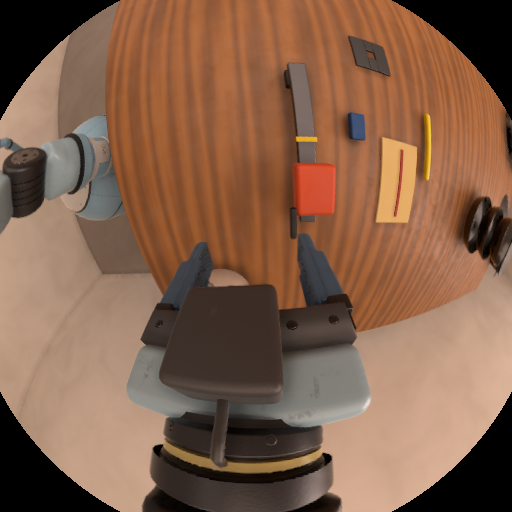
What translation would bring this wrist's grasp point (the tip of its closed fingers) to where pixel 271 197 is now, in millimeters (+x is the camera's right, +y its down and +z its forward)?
(37, -123, 208)

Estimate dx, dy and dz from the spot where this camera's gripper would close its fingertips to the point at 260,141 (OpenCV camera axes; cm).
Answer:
(1.2, -22.6, 14.2)

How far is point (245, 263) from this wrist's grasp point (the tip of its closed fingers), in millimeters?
307

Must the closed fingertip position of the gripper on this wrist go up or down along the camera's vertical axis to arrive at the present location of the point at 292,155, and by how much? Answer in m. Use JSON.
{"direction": "up", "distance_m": 0.202}

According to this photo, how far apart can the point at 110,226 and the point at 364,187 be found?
6.227 feet

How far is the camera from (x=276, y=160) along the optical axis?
1.054 ft

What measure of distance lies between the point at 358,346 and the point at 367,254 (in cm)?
61.1

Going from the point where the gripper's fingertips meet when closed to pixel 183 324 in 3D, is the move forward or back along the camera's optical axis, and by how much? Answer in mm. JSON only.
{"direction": "back", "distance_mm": 113}

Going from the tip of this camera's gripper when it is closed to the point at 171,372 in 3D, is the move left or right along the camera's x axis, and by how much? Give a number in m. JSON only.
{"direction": "left", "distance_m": 0.018}

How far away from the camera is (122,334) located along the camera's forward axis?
0.900 metres

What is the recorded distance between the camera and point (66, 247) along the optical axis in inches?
41.95

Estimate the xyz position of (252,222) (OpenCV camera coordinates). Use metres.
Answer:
(-0.008, -0.078, 0.400)

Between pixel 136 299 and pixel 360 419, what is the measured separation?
1.698 meters

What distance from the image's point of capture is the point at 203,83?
0.224 m

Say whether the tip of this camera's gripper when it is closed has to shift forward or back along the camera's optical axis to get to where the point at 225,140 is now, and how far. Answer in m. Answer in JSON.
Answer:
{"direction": "forward", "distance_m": 0.142}

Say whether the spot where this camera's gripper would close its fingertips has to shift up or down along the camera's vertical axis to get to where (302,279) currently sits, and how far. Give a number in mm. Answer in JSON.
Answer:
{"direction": "down", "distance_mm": 23}

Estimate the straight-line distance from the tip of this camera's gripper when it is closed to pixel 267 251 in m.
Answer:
0.284

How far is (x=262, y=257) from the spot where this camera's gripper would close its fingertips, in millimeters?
294

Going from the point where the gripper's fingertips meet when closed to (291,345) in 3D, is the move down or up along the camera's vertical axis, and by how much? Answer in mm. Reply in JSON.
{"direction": "down", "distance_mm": 38}

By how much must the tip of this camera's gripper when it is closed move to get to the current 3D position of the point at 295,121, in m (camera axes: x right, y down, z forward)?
(0.074, -0.239, 0.087)
